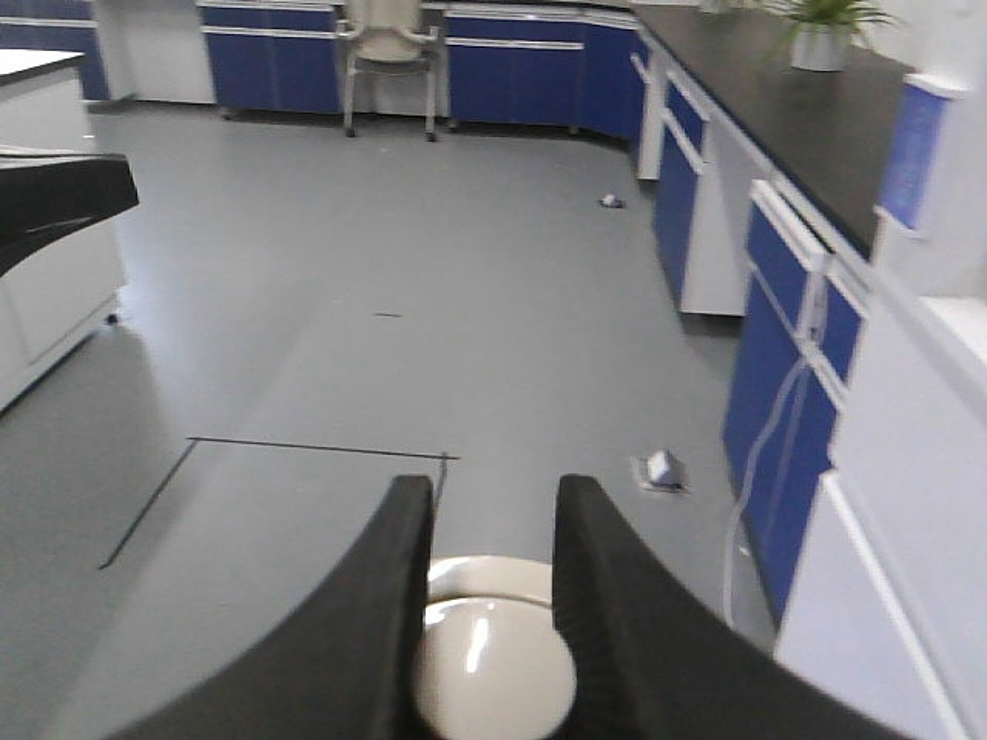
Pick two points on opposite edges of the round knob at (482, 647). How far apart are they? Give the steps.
Real size ≈ 1.4 cm
Edge pixels: (421, 647), (566, 647)
Size in the image = 566 - 421 = 145 px
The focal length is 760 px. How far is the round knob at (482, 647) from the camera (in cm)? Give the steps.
Distance from the camera = focal length * real size / size in the image = 760 * 1.4 / 145 = 7.3 cm
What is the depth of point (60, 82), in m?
1.958
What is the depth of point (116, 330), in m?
2.260
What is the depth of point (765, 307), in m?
1.315
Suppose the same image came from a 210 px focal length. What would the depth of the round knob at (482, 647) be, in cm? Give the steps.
Distance from the camera = focal length * real size / size in the image = 210 * 1.4 / 145 = 2.0 cm
